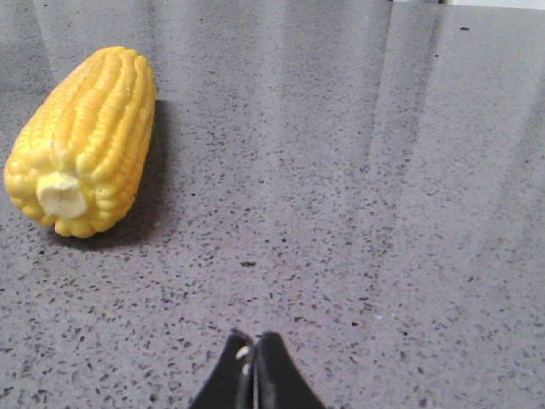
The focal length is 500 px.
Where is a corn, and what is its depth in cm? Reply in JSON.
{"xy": [75, 162], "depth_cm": 18.7}
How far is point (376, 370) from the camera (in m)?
0.17
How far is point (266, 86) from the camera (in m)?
0.36
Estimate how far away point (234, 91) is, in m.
0.36
